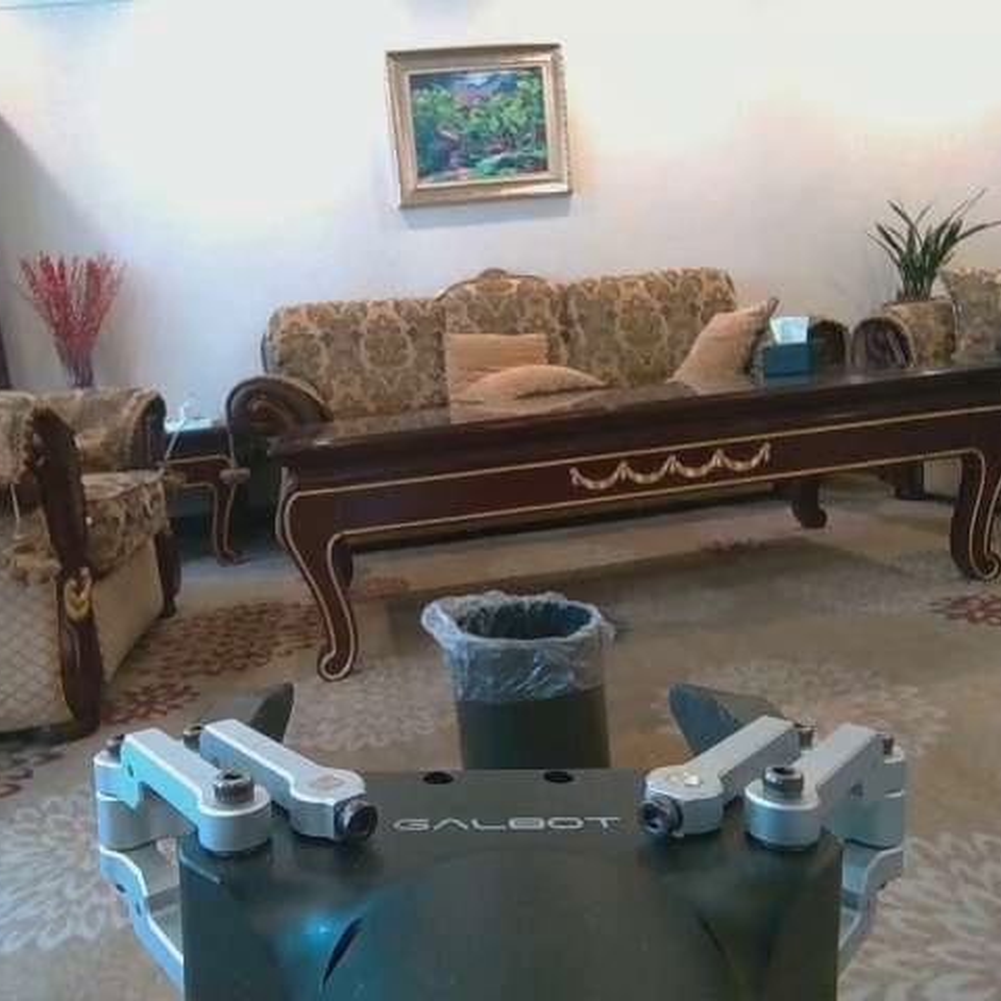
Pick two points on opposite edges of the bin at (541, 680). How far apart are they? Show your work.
Actual size ≈ 20.5 cm
Opposite edges: (451, 680), (603, 680)
Apparent size = 603 - 451 = 152 px
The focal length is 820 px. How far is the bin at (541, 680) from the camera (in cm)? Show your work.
Depth = focal length · actual size / apparent size = 820 · 20.5 / 152 = 110.6 cm
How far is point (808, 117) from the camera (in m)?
3.85
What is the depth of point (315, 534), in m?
1.71
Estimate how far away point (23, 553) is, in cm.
135.8
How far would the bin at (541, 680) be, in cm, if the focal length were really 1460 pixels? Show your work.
Depth = focal length · actual size / apparent size = 1460 · 20.5 / 152 = 196.9 cm
